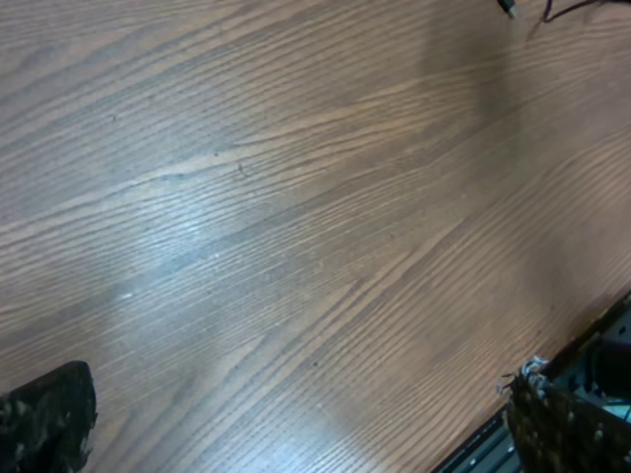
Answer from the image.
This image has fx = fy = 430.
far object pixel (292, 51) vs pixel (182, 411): pixel (292, 51)
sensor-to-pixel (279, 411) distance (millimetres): 367
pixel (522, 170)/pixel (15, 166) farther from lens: pixel (522, 170)
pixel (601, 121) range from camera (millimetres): 611
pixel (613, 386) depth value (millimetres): 457
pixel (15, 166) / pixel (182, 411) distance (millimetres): 224
